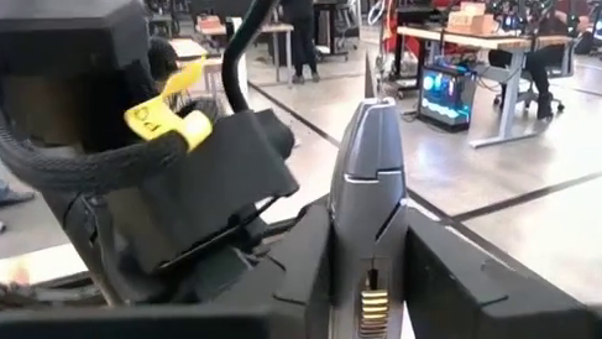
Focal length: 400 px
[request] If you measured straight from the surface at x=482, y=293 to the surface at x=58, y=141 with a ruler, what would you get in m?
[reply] 0.16 meters
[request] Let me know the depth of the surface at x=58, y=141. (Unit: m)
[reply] 0.16 meters
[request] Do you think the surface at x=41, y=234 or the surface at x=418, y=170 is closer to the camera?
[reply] The surface at x=41, y=234
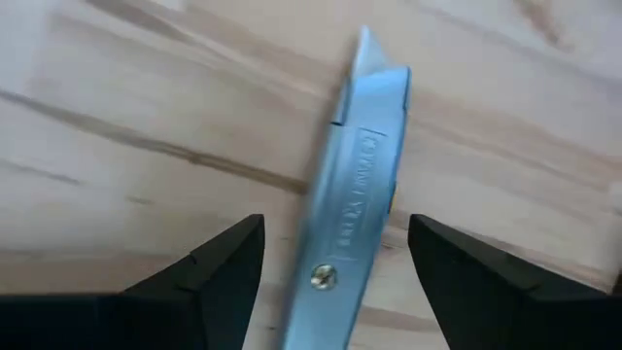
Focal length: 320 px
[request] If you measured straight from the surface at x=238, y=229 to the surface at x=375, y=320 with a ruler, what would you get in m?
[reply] 0.07 meters
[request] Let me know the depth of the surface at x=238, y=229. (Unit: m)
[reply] 0.09 meters
